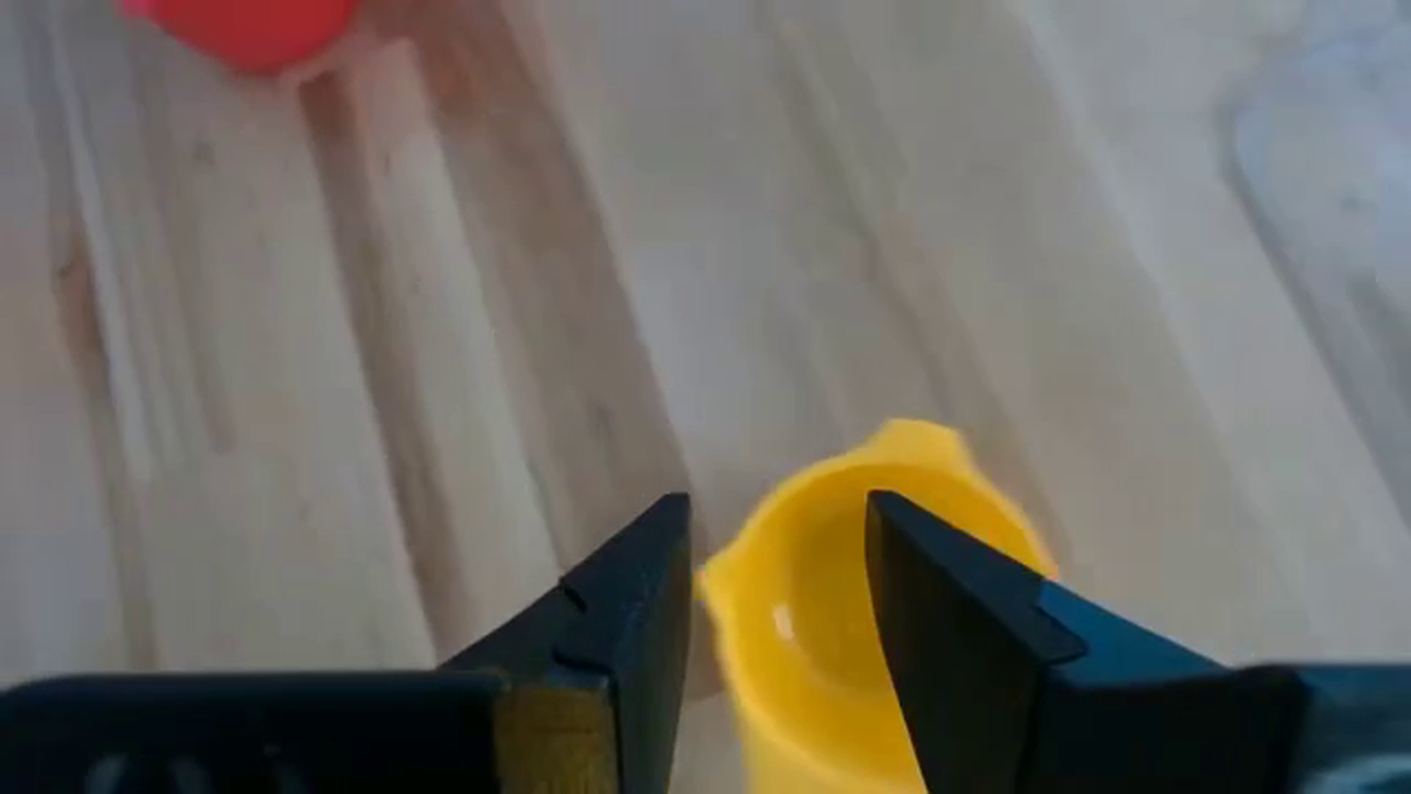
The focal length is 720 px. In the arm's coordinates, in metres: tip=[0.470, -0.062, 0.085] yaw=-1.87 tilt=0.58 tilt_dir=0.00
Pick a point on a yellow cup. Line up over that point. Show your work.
Yellow cup: at (785, 592)
Where the gripper would land: (816, 527)
Offset right in the image ~ -0.009 m
Offset up in the image ~ -0.016 m
Image right, in the arm's axes = (cos(yaw), sin(yaw)) = (cos(-1.87), sin(-1.87)) = (-0.295, -0.956)
Image up, in the arm's axes = (-sin(yaw), cos(yaw)) = (0.956, -0.295)
Move = offset right * image right + offset up * image up = -0.009 * (-0.295, -0.956) + (-0.016) * (0.956, -0.295) = (-0.013, 0.013) m
Target = tip + move = (0.470, -0.062) + (-0.013, 0.013) = (0.457, -0.049) m
Length of the move = sqrt((-0.013)**2 + 0.013**2) = 0.018 m
Lined up before the move (within 0.02 m)? 0.018 < 0.02, so yes
